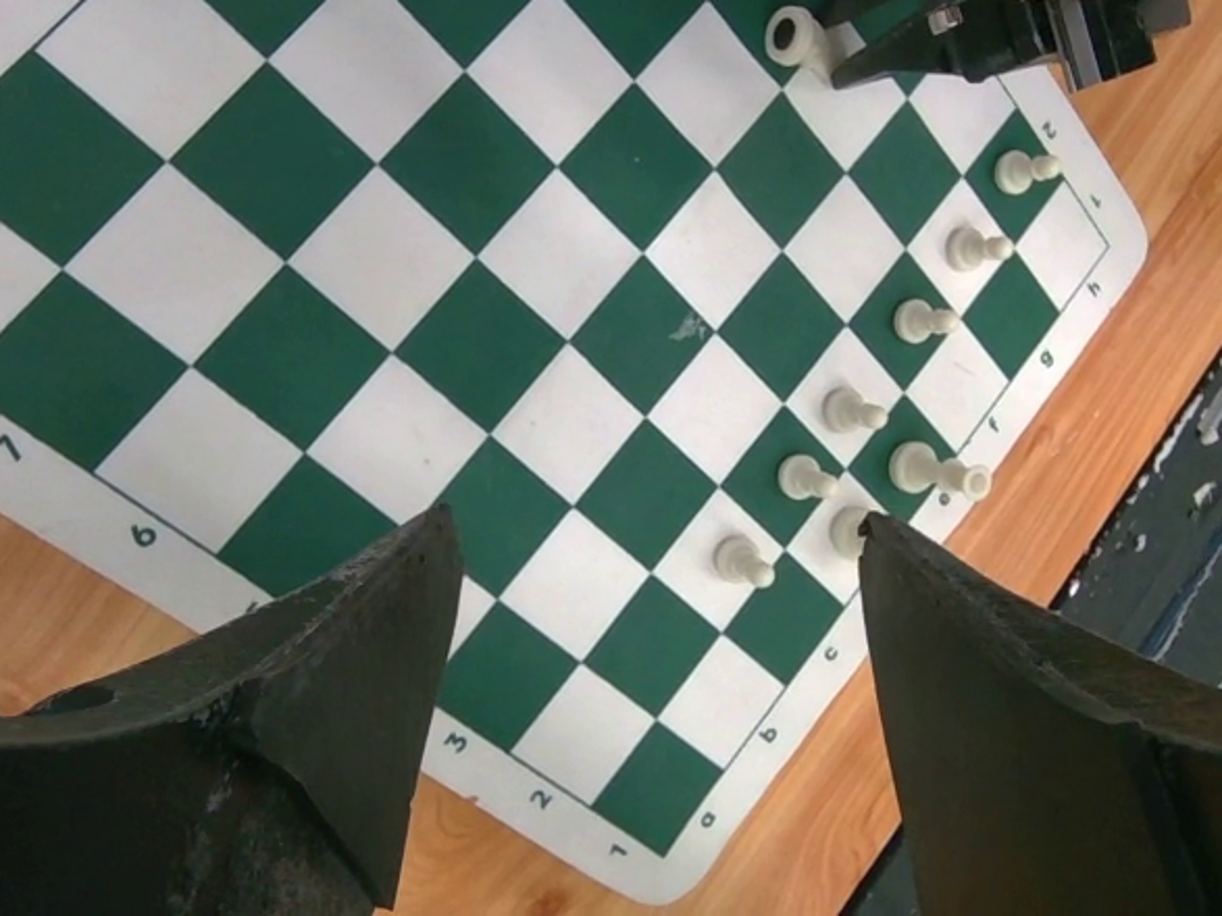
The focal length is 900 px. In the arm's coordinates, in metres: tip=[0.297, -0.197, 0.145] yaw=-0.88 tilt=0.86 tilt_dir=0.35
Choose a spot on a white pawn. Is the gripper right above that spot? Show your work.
White pawn: at (925, 321)
Where the gripper would land: (493, 441)
Error right in the picture ~ 0.152 m
Error up in the picture ~ 0.039 m
Picture right, in the arm's axes = (cos(yaw), sin(yaw)) = (cos(-0.88), sin(-0.88)) = (0.637, -0.771)
Picture up, in the arm's axes = (-sin(yaw), cos(yaw)) = (0.771, 0.637)
Move = error right * picture right + error up * picture up = 0.152 * (0.637, -0.771) + 0.039 * (0.771, 0.637) = (0.127, -0.092) m
Target = tip + move = (0.297, -0.197) + (0.127, -0.092) = (0.424, -0.289) m
Length of the move = sqrt(0.127**2 + (-0.092)**2) = 0.157 m
Lined up (within 0.02 m)? 0.157 >= 0.02, so no
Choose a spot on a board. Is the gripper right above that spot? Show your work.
Board: at (311, 227)
Where the gripper would land: (493, 441)
Error right in the picture ~ -0.050 m
Error up in the picture ~ 0.060 m
Picture right, in the arm's axes = (cos(yaw), sin(yaw)) = (cos(-0.88), sin(-0.88)) = (0.637, -0.771)
Picture up, in the arm's axes = (-sin(yaw), cos(yaw)) = (0.771, 0.637)
Move = error right * picture right + error up * picture up = -0.050 * (0.637, -0.771) + 0.060 * (0.771, 0.637) = (0.014, 0.077) m
Target = tip + move = (0.297, -0.197) + (0.014, 0.077) = (0.311, -0.120) m
Length of the move = sqrt(0.014**2 + 0.077**2) = 0.078 m
Lined up (within 0.02 m)? 0.078 >= 0.02, so no
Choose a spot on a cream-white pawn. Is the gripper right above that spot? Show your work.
Cream-white pawn: at (919, 469)
Where the gripper would land: (493, 441)
Error right in the picture ~ 0.155 m
Error up in the picture ~ -0.014 m
Picture right, in the arm's axes = (cos(yaw), sin(yaw)) = (cos(-0.88), sin(-0.88)) = (0.637, -0.771)
Picture up, in the arm's axes = (-sin(yaw), cos(yaw)) = (0.771, 0.637)
Move = error right * picture right + error up * picture up = 0.155 * (0.637, -0.771) + (-0.014) * (0.771, 0.637) = (0.088, -0.128) m
Target = tip + move = (0.297, -0.197) + (0.088, -0.128) = (0.385, -0.325) m
Length of the move = sqrt(0.088**2 + (-0.128)**2) = 0.155 m
Lined up (within 0.02 m)? 0.155 >= 0.02, so no
